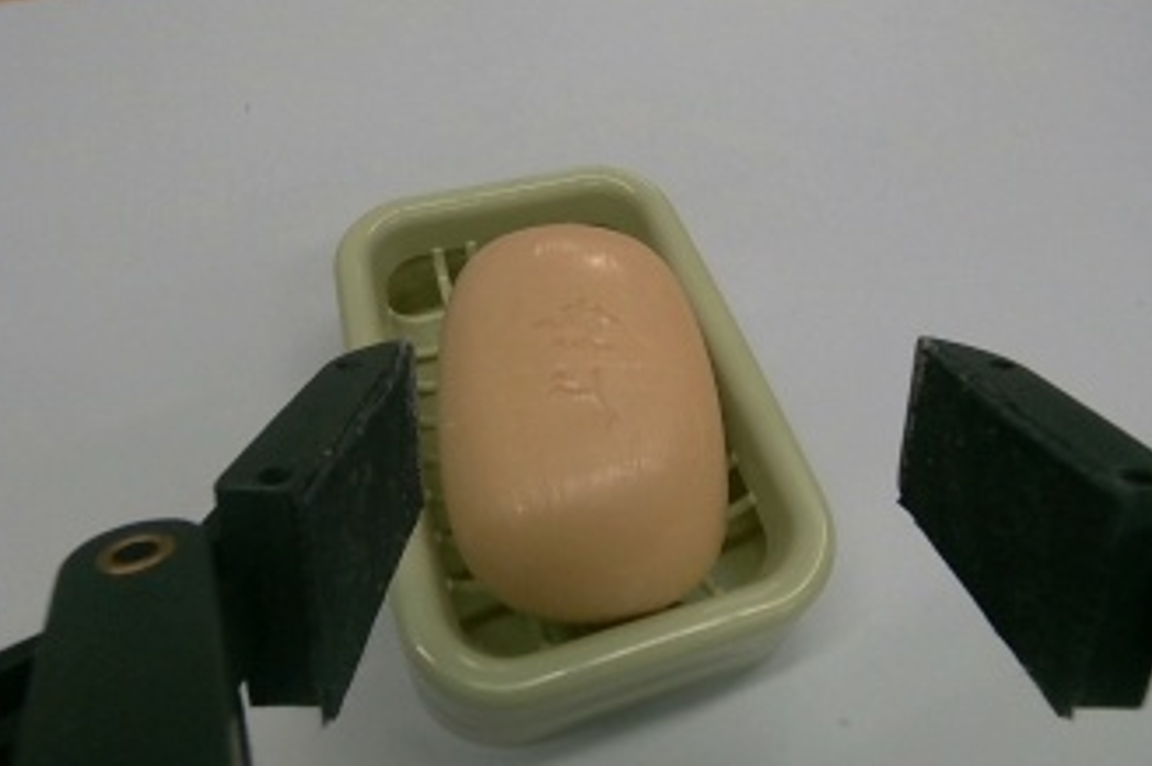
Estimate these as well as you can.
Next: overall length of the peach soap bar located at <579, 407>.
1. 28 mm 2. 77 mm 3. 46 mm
2. 77 mm

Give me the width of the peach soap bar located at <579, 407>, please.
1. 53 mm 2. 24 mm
1. 53 mm

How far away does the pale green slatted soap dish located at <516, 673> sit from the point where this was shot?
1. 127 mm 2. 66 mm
1. 127 mm

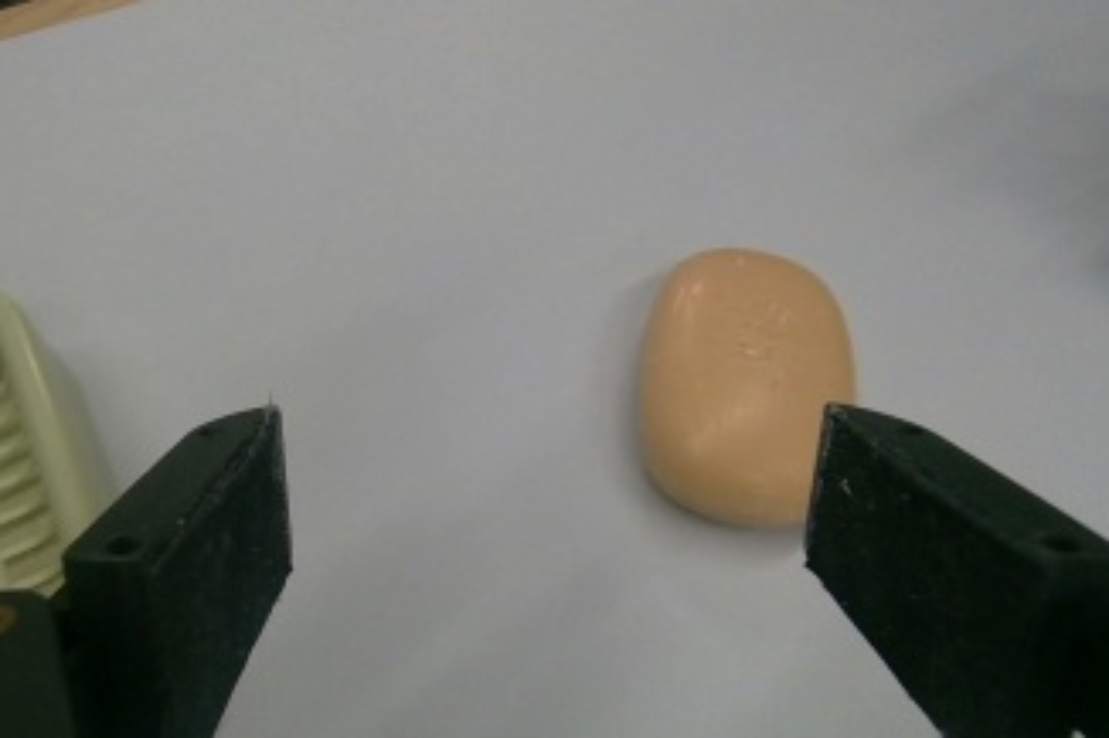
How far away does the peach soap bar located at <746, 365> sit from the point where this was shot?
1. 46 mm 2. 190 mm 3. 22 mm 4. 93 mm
2. 190 mm

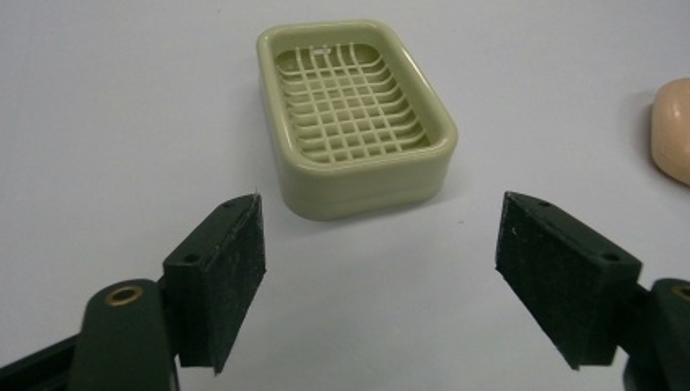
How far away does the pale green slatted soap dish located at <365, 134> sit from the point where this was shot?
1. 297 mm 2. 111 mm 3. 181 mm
3. 181 mm

